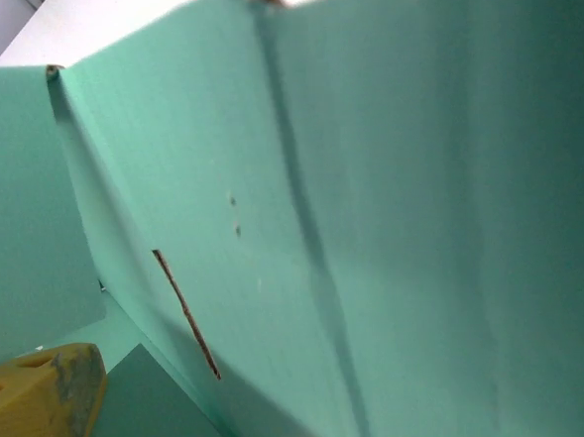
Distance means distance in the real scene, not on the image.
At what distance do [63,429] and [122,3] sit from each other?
0.603 m

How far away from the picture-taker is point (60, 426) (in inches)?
3.15

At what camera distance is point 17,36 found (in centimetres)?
61.7

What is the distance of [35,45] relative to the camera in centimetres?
57.5

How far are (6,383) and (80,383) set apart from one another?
0.055 feet

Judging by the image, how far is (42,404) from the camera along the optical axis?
75mm

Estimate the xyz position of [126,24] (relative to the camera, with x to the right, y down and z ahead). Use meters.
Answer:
(-0.216, -0.253, 0.502)

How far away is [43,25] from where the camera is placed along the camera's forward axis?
0.602m

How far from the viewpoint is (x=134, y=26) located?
491 millimetres

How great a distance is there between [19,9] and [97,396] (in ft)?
2.723

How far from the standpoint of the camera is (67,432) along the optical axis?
82mm

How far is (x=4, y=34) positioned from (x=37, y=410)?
817mm

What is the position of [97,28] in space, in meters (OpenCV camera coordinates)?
(-0.265, -0.260, 0.527)

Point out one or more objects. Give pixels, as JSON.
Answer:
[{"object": "raised teal panel", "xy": [372, 211]}]

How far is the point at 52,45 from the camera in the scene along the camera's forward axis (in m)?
0.554
